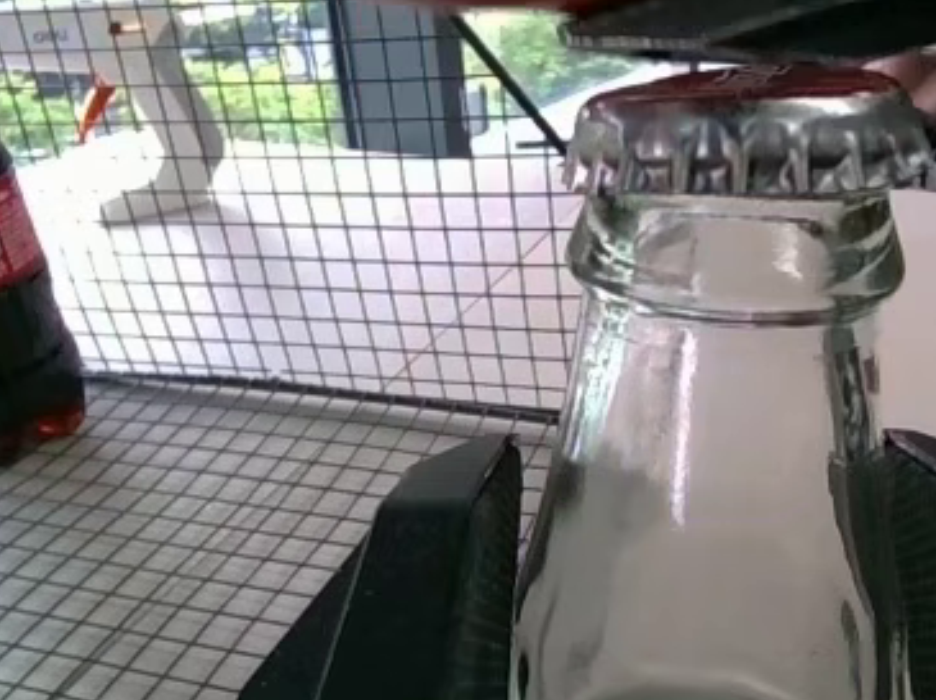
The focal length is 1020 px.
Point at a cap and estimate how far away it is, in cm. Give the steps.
Pixel: (752, 132)
Edges: (575, 132), (924, 132)
Apparent span = 924 - 575 = 349 px
Real span: about 3.1 cm
Distance = focal length * real span / apparent span = 1020 * 3.1 / 349 = 9.1 cm
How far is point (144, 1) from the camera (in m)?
0.522
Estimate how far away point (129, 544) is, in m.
0.311
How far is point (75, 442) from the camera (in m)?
0.362
